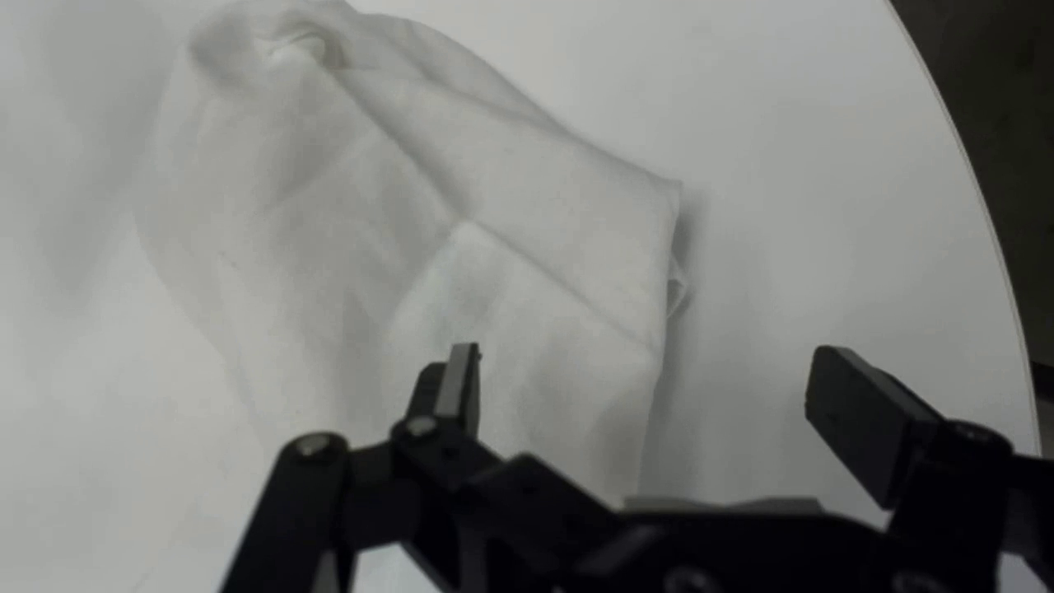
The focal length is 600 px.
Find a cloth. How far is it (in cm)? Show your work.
Pixel: (382, 219)
Edges: (137, 184), (667, 313)
Span in pixels = sqrt((667 - 137)^2 + (313 - 184)^2) = 545 px
Actual span ≈ 19.8 cm
Depth = focal length * actual span / span in pixels = 600 * 19.8 / 545 = 21.8 cm
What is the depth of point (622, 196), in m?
0.225
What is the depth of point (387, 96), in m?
0.223
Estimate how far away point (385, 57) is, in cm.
23.0
